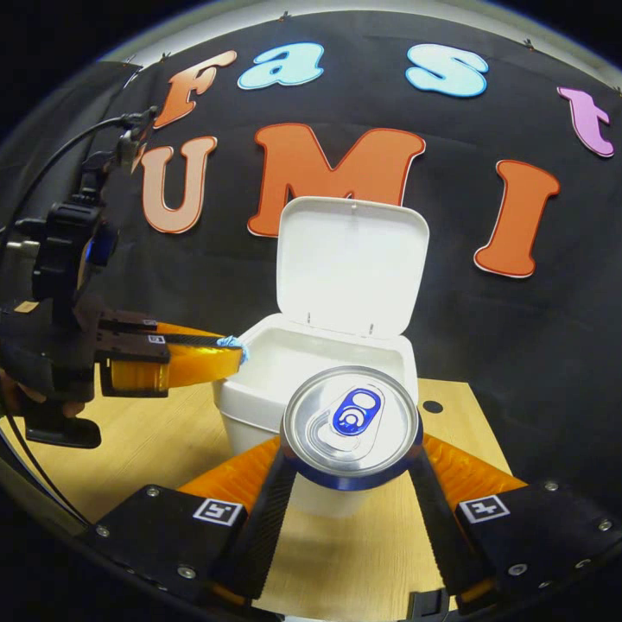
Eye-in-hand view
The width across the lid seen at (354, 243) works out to 19 cm.
